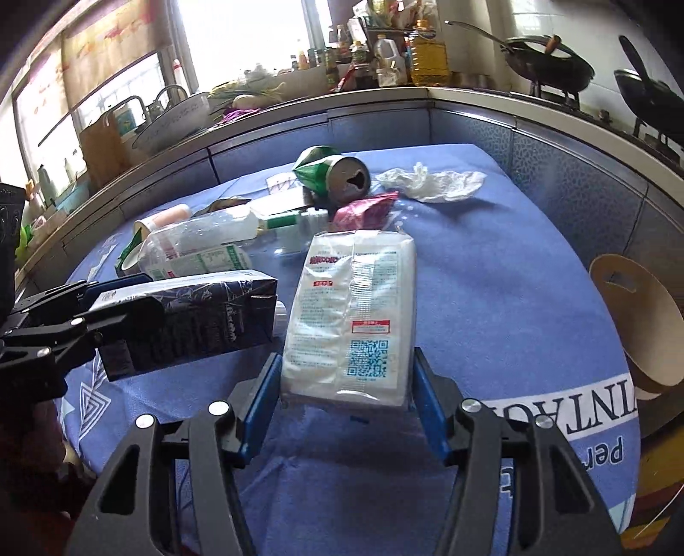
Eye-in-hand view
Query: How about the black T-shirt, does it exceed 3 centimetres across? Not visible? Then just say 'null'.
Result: null
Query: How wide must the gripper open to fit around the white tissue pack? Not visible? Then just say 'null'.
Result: I'd put it at 5.9 centimetres.
